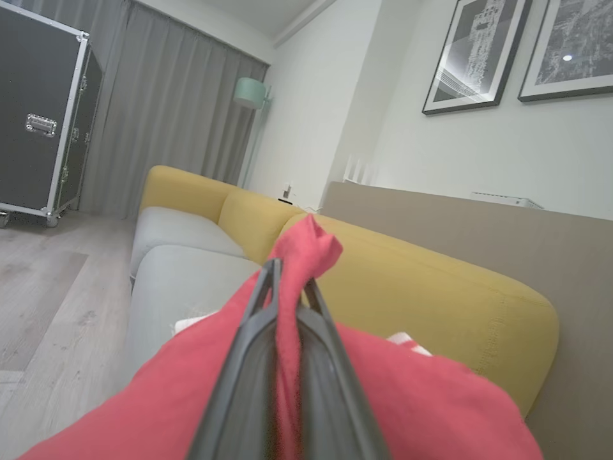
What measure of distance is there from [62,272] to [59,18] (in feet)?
7.971

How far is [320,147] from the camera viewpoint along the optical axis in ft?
6.717

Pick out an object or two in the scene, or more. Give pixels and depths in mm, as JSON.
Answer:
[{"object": "white wall", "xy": [545, 159], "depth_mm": 1189}, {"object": "lamp", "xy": [250, 93], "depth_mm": 2875}, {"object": "black wheeled case", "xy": [2, 115], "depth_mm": 1647}]

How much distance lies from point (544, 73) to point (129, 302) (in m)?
1.991

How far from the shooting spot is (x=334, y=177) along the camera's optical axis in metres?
1.917

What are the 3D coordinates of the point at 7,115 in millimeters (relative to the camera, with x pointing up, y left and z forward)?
(672, 1728, 1658)

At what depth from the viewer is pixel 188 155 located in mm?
3200

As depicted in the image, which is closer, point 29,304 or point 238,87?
point 29,304

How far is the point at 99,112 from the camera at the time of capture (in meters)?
2.761

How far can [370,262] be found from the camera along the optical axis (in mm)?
1006

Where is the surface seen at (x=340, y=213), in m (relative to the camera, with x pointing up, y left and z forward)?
(0.090, -0.185, 1.733)

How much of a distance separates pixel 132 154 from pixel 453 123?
2780 mm

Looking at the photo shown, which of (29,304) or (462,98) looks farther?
(462,98)

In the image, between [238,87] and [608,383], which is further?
[238,87]

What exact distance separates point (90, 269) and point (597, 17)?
246.3cm

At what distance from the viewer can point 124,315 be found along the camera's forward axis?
128.7 cm

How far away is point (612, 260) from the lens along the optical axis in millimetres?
764

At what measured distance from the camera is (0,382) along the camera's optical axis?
73.7 cm
